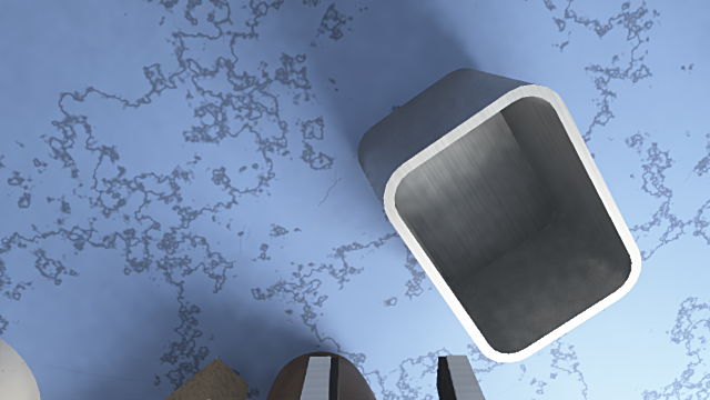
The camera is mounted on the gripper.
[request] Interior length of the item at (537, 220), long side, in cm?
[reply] 8.2 centimetres
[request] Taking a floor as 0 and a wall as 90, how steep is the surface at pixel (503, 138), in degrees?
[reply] 0°
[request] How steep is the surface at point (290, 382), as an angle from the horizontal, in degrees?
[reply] 82°
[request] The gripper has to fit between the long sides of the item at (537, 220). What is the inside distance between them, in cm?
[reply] 5.9 centimetres
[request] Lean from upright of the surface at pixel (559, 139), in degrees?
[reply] 0°
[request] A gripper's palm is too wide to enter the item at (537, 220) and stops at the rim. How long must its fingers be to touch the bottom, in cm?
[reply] 5.8 centimetres
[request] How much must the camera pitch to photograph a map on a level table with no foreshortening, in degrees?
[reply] 20°
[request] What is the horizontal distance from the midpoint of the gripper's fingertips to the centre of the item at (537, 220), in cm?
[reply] 5.7 centimetres
